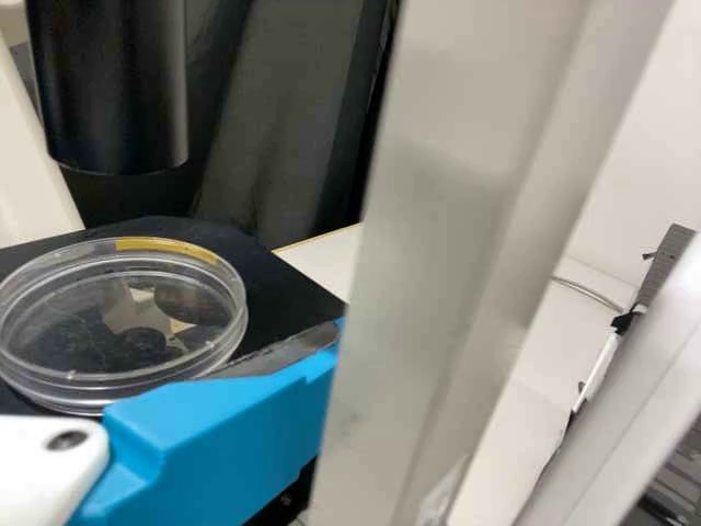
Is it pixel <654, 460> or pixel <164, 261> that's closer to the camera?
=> pixel <654, 460>
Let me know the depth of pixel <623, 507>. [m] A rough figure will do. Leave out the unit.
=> 0.12
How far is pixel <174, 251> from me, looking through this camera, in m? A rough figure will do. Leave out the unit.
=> 0.25
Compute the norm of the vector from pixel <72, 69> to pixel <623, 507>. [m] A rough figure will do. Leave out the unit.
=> 0.18
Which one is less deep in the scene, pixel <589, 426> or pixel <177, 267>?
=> pixel <589, 426>
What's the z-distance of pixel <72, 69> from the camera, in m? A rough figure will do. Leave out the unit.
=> 0.14
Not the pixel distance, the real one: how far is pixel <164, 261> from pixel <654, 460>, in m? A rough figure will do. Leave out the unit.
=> 0.21
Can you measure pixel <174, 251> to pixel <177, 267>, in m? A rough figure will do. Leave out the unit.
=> 0.01
